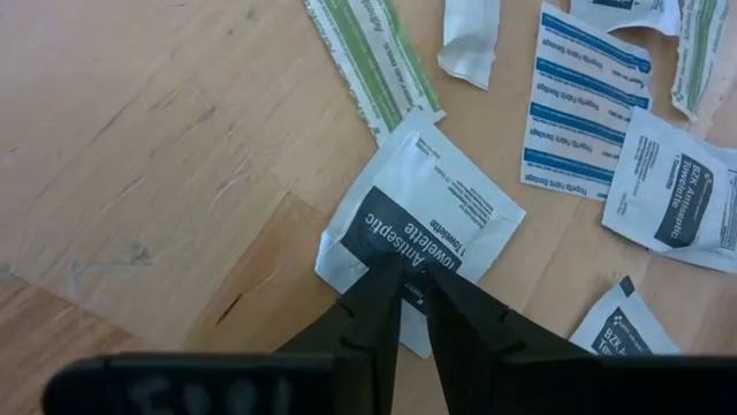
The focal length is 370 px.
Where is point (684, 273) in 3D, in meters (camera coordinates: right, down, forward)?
(0.130, 0.026, 0.153)

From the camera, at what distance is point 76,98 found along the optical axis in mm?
81

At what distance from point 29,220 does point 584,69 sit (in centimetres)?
16.7

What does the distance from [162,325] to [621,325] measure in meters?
0.153

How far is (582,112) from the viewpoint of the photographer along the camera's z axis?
0.435 feet

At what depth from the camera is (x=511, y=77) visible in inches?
4.80

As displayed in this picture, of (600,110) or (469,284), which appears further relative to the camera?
(600,110)

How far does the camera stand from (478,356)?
0.065 meters

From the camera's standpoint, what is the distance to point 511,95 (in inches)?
4.80

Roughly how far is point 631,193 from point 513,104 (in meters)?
0.062

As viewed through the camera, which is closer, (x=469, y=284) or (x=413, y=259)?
(x=469, y=284)

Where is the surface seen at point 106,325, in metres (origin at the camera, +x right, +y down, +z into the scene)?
(-0.061, 0.026, 0.084)

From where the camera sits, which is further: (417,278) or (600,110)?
(600,110)

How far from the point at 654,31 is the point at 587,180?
6.8cm

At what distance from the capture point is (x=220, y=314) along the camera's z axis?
0.304 ft

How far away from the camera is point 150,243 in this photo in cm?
8.7

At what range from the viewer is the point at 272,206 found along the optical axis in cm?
9.6
